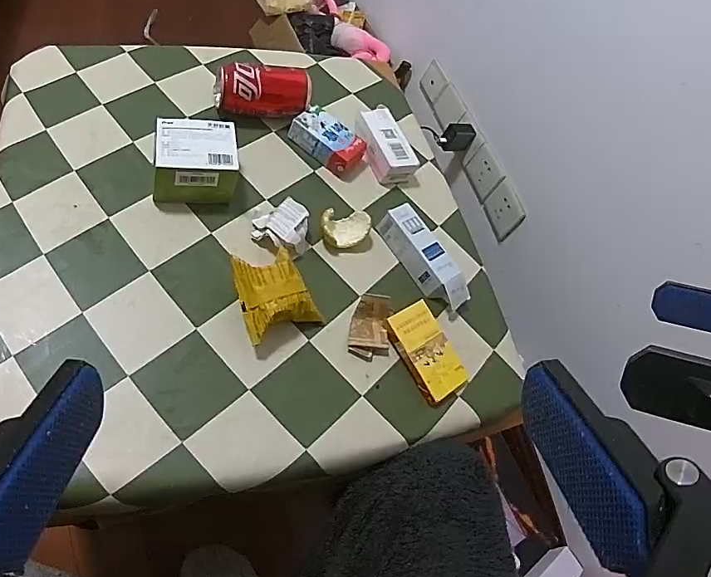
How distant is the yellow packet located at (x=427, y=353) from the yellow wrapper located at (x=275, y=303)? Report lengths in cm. 16.7cm
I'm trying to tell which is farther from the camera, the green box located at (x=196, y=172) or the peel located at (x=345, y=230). The peel
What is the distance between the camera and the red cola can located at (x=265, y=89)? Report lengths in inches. 22.1in
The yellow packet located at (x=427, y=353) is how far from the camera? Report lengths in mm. 514mm
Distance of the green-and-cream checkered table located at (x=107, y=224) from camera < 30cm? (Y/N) N
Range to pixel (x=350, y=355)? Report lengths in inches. 19.8in
